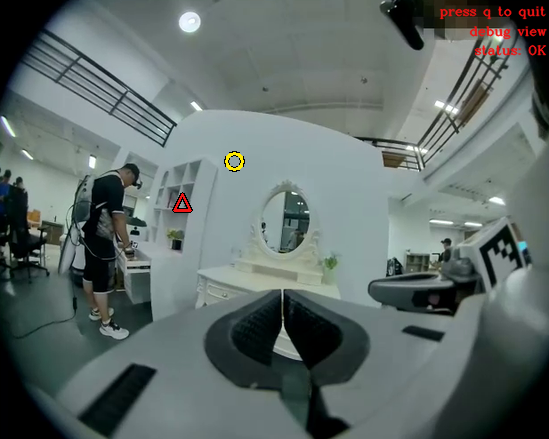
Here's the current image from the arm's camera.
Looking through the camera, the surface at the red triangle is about 1.42 m away.
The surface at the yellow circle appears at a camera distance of 1.54 m.
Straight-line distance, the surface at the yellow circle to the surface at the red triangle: 0.81 m.
